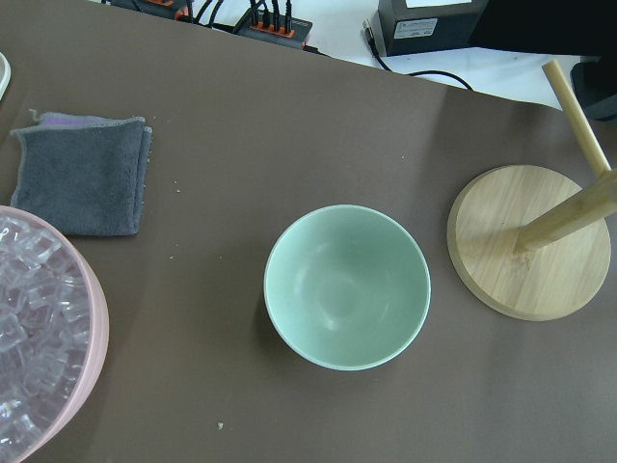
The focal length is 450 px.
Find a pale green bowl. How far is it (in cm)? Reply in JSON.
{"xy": [348, 282], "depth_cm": 40.5}
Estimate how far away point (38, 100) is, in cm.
47.3
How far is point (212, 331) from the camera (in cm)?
40.7
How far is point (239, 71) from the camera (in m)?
0.481
